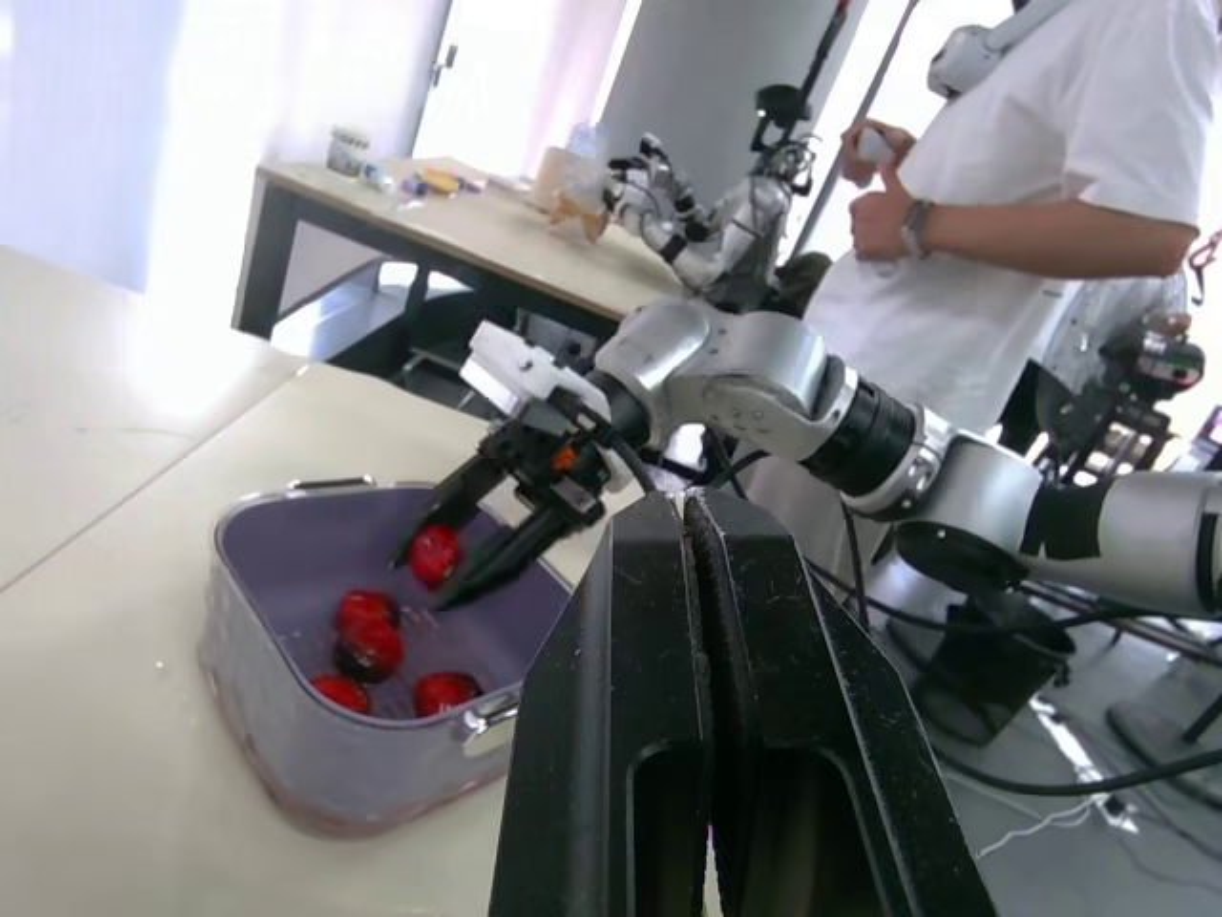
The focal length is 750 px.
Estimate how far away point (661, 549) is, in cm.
7.6
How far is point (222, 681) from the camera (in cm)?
31.0
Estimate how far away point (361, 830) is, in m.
0.299
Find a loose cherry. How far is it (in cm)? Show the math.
Position in the image: (434, 556)
Edges: (416, 577), (451, 530)
Span in the image = √((451 - 416)² + (577 - 530)²) = 59 px
Actual span ≈ 2.9 cm
Distance from the camera = focal length · actual span / span in the image = 750 · 2.9 / 59 = 36.9 cm
